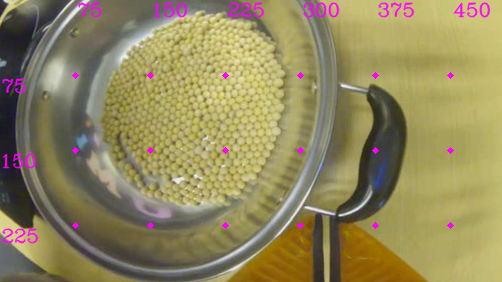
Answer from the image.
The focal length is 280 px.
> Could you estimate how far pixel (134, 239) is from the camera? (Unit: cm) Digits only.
18.9
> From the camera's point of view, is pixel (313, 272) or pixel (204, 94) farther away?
pixel (204, 94)
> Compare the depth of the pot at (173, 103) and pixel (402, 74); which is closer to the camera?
pixel (402, 74)
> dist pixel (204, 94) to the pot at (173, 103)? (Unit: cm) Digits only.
2.9
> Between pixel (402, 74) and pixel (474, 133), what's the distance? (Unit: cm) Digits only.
8.4
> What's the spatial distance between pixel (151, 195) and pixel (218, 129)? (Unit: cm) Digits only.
8.7
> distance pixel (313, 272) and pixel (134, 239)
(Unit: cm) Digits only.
15.3
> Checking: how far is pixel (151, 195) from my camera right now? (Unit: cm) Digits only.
21.9
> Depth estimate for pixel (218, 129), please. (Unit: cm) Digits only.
21.3
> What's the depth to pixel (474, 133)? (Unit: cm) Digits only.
16.6
